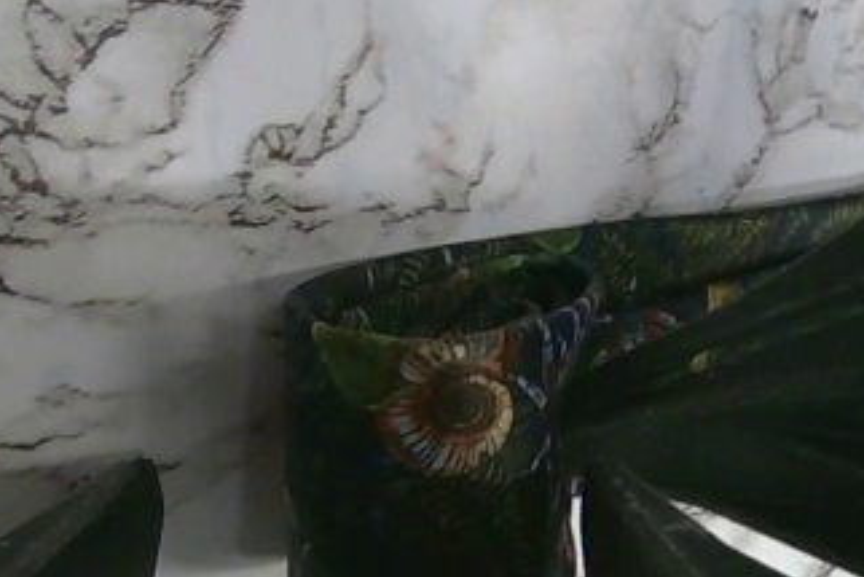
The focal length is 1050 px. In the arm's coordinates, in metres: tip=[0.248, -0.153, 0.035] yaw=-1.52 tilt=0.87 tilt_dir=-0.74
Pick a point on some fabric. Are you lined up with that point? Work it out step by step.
Fabric: at (433, 360)
Spot straight below the gripper: (362, 485)
Offset right in the picture ≈ 0.002 m
Offset up in the picture ≈ 0.021 m
Picture right, in the arm's axes = (cos(yaw), sin(yaw)) = (cos(-1.52), sin(-1.52)) = (0.051, -0.999)
Picture up, in the arm's axes = (-sin(yaw), cos(yaw)) = (0.999, 0.051)
Move = offset right × picture right + offset up × picture up = 0.002 × (0.051, -0.999) + 0.021 × (0.999, 0.051) = (0.021, -0.001) m
Target = tip + move = (0.248, -0.153) + (0.021, -0.001) = (0.269, -0.154) m
Length of the move = √(0.021² + (-0.001)²) = 0.021 m
Lined up (within 0.02 m)? 0.021 ≥ 0.02, so no
